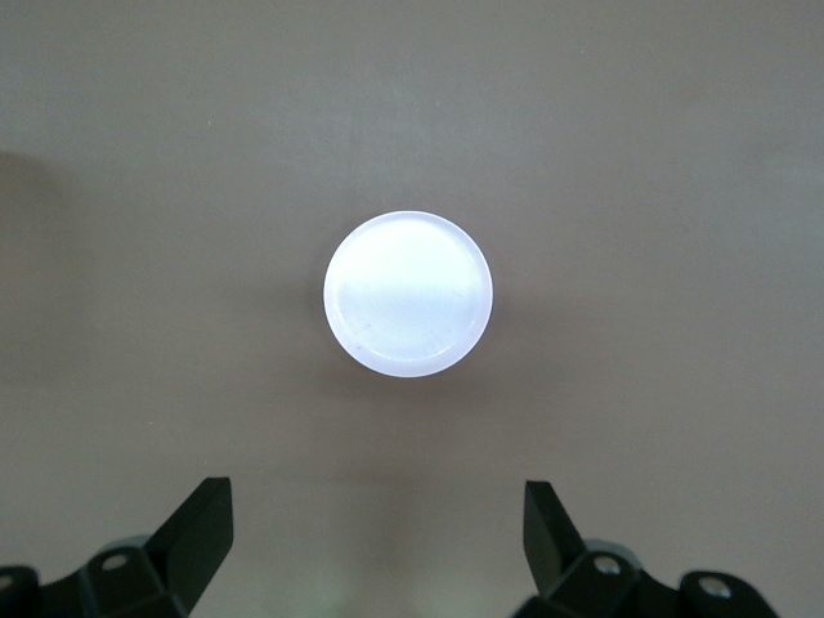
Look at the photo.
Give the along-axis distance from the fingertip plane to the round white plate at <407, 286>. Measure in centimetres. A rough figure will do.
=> The approach-axis offset between the TCP and the round white plate at <407, 286> is 40 cm.
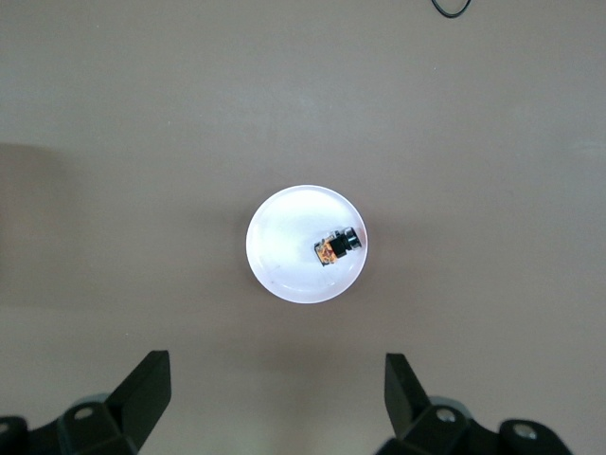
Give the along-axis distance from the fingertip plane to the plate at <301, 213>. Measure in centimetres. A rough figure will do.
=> The approach-axis offset between the TCP and the plate at <301, 213> is 41 cm.
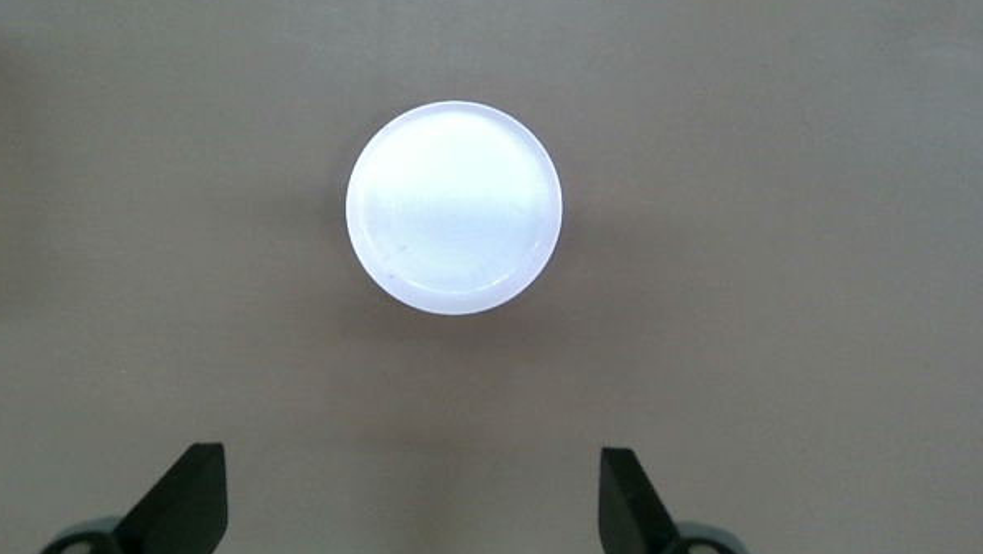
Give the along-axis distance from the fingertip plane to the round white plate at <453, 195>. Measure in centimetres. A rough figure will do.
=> The approach-axis offset between the TCP and the round white plate at <453, 195> is 40 cm.
